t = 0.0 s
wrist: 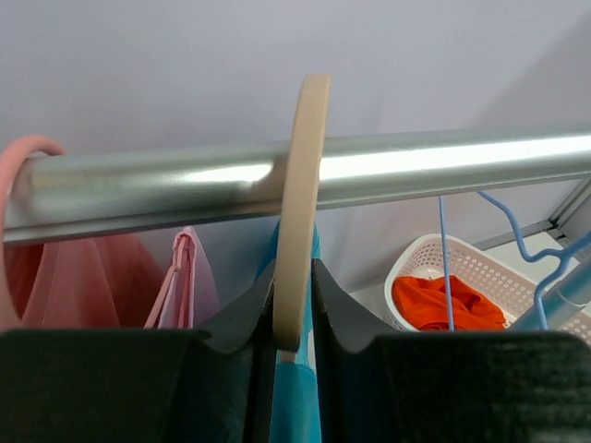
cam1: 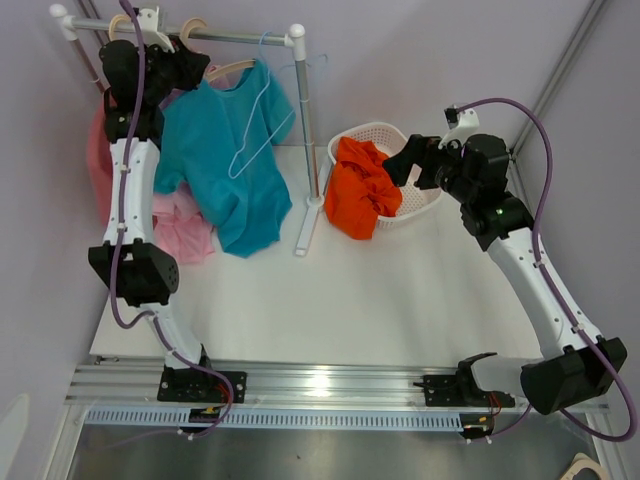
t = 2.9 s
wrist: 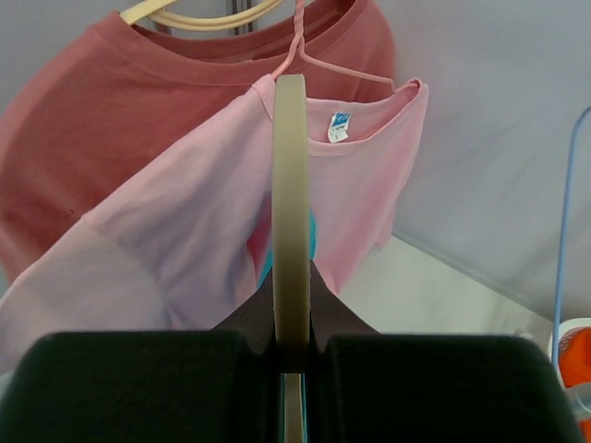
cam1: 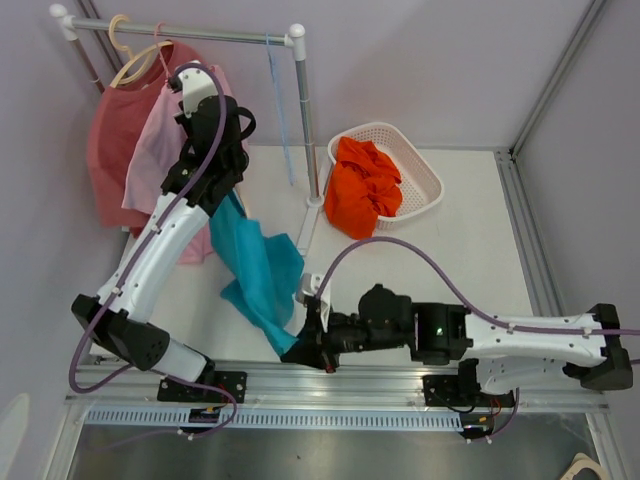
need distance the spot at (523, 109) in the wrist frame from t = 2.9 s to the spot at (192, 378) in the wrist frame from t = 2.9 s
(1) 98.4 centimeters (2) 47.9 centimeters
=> 2
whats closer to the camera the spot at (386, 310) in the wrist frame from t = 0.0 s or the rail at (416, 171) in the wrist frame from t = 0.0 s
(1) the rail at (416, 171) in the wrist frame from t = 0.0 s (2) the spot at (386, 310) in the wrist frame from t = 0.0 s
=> 1
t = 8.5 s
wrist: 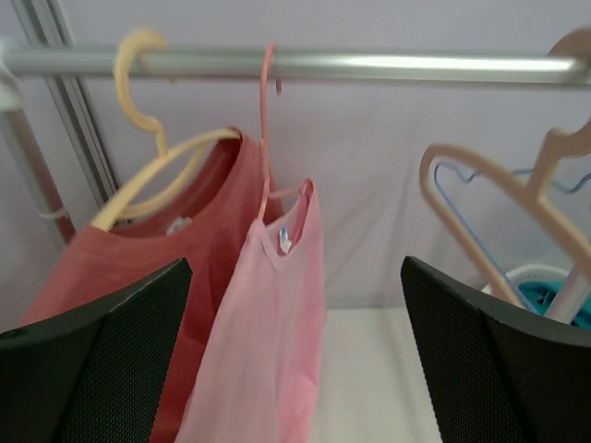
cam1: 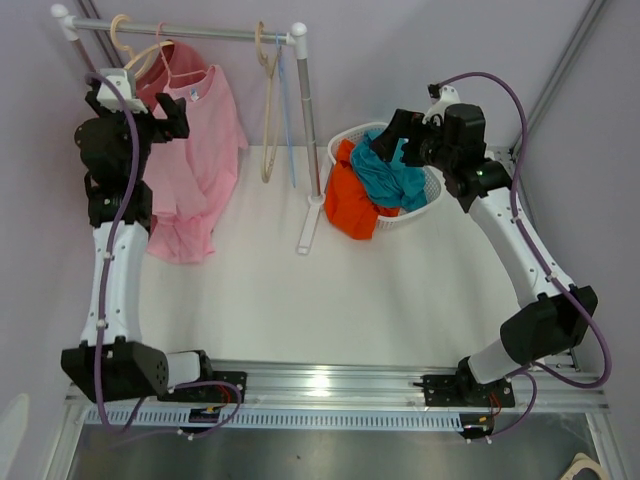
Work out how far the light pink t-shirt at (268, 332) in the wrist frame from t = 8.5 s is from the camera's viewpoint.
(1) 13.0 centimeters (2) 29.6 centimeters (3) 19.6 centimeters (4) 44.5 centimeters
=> 2
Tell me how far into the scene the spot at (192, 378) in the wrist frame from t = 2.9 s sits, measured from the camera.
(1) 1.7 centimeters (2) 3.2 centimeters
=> 2
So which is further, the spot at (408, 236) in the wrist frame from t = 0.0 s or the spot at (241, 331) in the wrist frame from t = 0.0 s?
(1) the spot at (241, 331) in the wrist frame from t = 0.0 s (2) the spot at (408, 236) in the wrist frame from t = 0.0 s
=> 2
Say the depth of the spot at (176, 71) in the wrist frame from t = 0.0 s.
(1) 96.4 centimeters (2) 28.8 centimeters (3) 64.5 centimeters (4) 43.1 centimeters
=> 2
